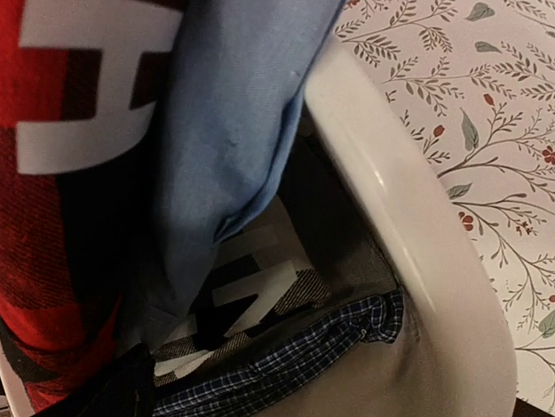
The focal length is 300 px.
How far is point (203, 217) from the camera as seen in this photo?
0.200ft

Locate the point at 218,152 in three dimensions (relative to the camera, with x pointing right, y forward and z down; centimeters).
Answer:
(-1.1, 5.4, -1.0)

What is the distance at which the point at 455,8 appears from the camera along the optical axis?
189 mm

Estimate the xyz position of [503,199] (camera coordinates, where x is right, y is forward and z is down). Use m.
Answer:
(0.157, 0.171, -0.006)

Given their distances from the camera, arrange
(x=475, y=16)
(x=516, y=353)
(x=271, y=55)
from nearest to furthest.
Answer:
(x=271, y=55), (x=516, y=353), (x=475, y=16)

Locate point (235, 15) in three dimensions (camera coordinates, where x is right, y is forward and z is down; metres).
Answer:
(-0.007, 0.041, -0.031)

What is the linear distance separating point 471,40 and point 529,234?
157mm

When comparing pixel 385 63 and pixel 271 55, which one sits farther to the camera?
pixel 385 63

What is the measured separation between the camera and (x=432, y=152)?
19.5 centimetres

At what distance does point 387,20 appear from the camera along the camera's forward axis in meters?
0.215

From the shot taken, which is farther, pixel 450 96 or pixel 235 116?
pixel 450 96

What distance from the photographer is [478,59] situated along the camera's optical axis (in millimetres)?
182

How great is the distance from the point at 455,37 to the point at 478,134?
0.283ft

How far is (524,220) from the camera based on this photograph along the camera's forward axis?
162mm

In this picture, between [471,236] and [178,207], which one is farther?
[471,236]

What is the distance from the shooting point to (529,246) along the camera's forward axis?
15.9 cm

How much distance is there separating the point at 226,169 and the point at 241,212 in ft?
0.035

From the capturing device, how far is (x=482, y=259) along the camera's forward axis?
0.174m

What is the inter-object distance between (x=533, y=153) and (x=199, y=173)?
0.748 feet

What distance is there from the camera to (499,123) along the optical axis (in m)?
0.174

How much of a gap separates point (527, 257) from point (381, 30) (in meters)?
0.212

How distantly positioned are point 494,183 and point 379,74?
0.121 meters

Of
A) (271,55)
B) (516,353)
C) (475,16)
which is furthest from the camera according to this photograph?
(475,16)
